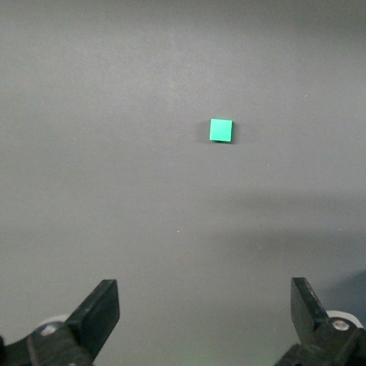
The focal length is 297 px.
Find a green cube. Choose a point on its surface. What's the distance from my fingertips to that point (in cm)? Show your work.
Where the fingertips would meet: pixel (205, 298), depth ≈ 16.4 cm
Green cube: pixel (220, 131), depth ≈ 49.8 cm
Ahead = object depth - fingertip depth = 49.8 - 16.4 = 33.4 cm
Right of the fingertips ≈ 0.4 cm
Down from the fingertips ≈ -15.4 cm
Total distance = √(ahead² + right² + down²) = √(33.4² + 0.4² + (-15.4)²) = 36.8 cm
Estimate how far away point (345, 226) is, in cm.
55.6
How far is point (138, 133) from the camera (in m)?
0.53
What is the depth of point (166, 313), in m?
0.60
